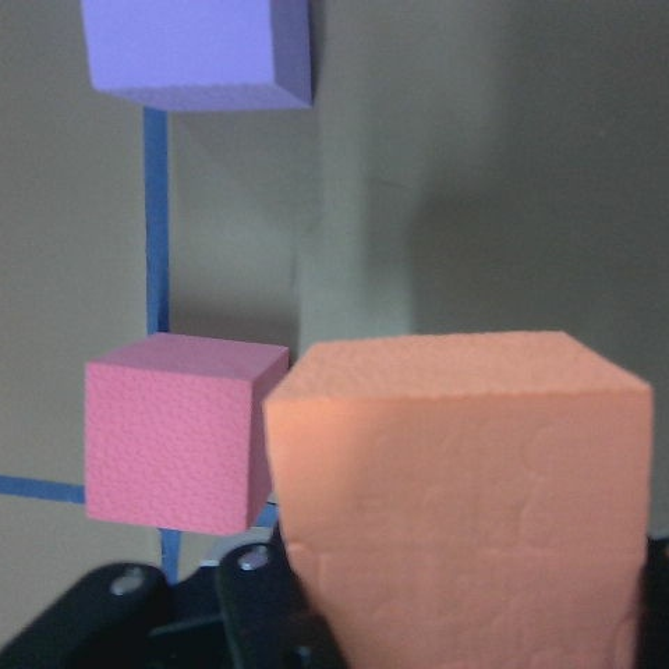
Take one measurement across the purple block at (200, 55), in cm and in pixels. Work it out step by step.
Real span ≈ 7.5 cm
Edges: (88, 55), (308, 55)
Apparent span = 308 − 88 = 220 px
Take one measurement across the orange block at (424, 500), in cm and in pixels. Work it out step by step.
Real span ≈ 6.0 cm
Edges: (279, 500), (648, 500)
Apparent span = 648 − 279 = 369 px
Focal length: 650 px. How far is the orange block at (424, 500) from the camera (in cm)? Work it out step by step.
Depth = focal length × real span / apparent span = 650 × 6.0 / 369 = 10.6 cm
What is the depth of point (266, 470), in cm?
25.5
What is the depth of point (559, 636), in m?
0.11
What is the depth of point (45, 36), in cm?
26.1
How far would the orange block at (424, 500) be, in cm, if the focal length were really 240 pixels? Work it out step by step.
Depth = focal length × real span / apparent span = 240 × 6.0 / 369 = 3.9 cm
